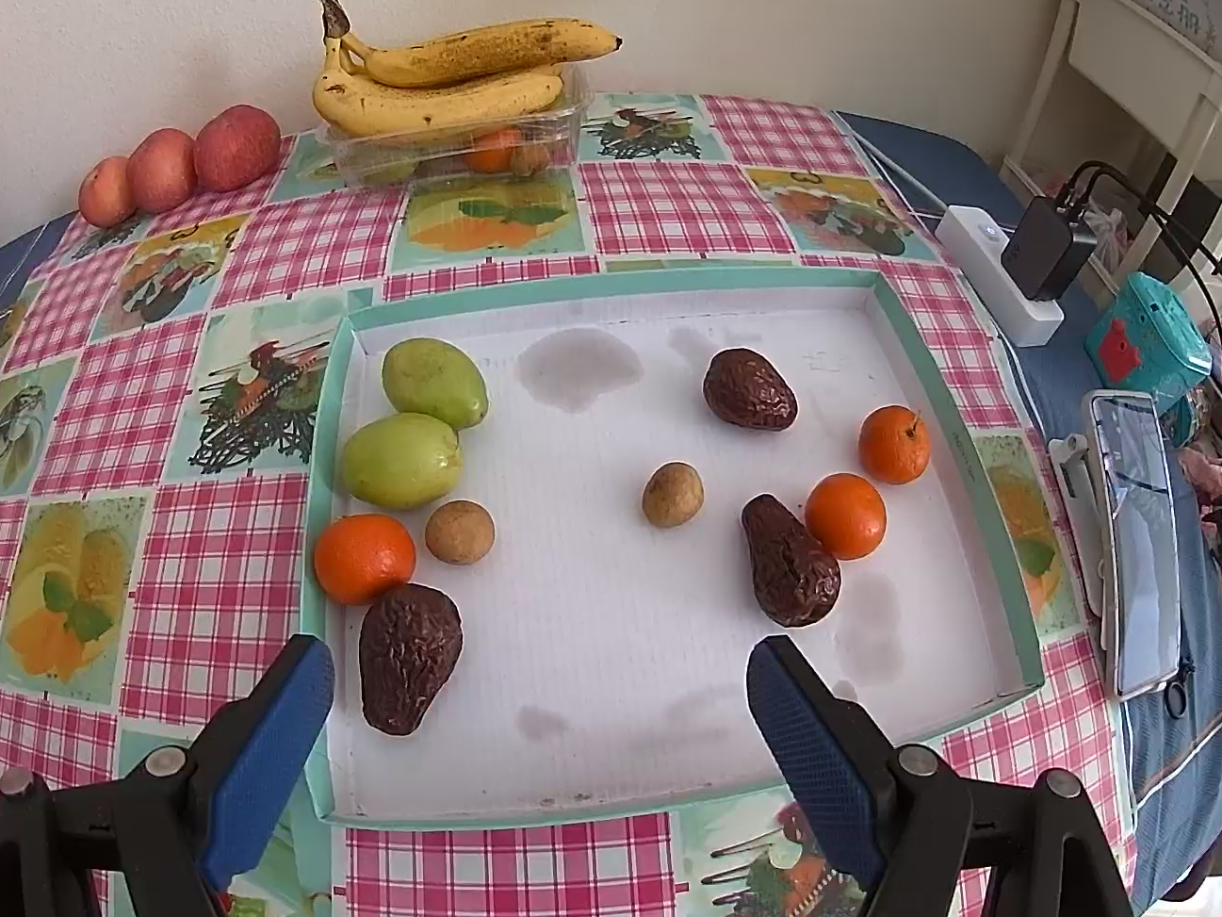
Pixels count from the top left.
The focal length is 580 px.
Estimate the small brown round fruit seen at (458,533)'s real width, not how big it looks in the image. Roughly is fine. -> 3 centimeters
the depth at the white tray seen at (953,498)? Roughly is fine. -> 23 centimeters
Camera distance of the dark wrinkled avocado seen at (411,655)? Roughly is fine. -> 19 centimeters
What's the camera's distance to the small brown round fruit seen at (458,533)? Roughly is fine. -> 22 centimeters
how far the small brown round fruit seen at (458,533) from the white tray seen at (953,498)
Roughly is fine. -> 23 centimeters
